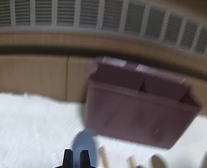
**Question:** Compute the depth of the spot at pixel x=108, y=77 in camera coordinates. Tell me briefly.
**Answer:** 27.6 cm.

**Question:** Compute the depth of the spot at pixel x=19, y=73 in camera coordinates. Tell me briefly.
**Answer:** 28.4 cm.

**Question:** Compute the depth of the spot at pixel x=57, y=123 in camera coordinates. Tell me briefly.
**Answer:** 26.8 cm.

